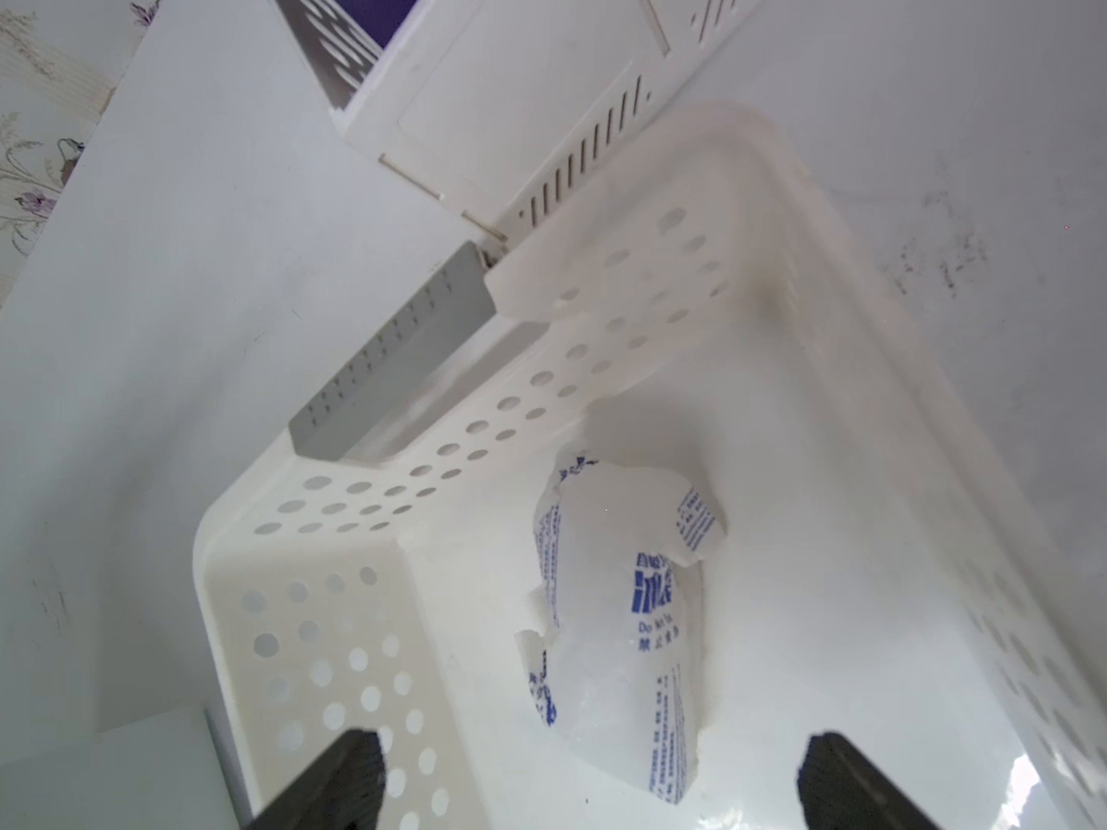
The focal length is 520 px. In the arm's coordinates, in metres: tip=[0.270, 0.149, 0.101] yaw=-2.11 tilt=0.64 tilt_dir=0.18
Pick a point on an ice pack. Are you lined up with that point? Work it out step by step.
Ice pack: pixel (630, 630)
Going straight down, the gripper lands at: (691, 636)
Offset right in the image ≈ -0.014 m
Offset up in the image ≈ 0.004 m
Image right, in the arm's axes = (cos(yaw), sin(yaw)) = (cos(-2.11), sin(-2.11)) = (-0.513, -0.858)
Image up, in the arm's axes = (-sin(yaw), cos(yaw)) = (0.858, -0.513)
Move = offset right · image right + offset up · image up = -0.014 · (-0.513, -0.858) + 0.004 · (0.858, -0.513) = (0.011, 0.010) m
Goal = tip + move = (0.270, 0.149) + (0.011, 0.010) = (0.281, 0.159) m
Length of the move = √(0.011² + 0.010²) = 0.015 m
Lined up (within 0.02 m)? 0.015 < 0.02, so yes
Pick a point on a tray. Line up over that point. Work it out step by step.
Tray: pixel (332, 646)
Going straight down, the gripper lands at: (691, 636)
Offset right in the image ≈ -0.131 m
Offset up in the image ≈ -0.015 m
Image right, in the arm's axes = (cos(yaw), sin(yaw)) = (cos(-2.11), sin(-2.11)) = (-0.513, -0.858)
Image up, in the arm's axes = (-sin(yaw), cos(yaw)) = (0.858, -0.513)
Move = offset right · image right + offset up · image up = -0.131 · (-0.513, -0.858) + (-0.015) · (0.858, -0.513) = (0.054, 0.120) m
Goal = tip + move = (0.270, 0.149) + (0.054, 0.120) = (0.324, 0.269) m
Length of the move = √(0.054² + 0.120²) = 0.132 m
Lined up before the move (within 0.02 m)? 0.132 ≥ 0.02, so no
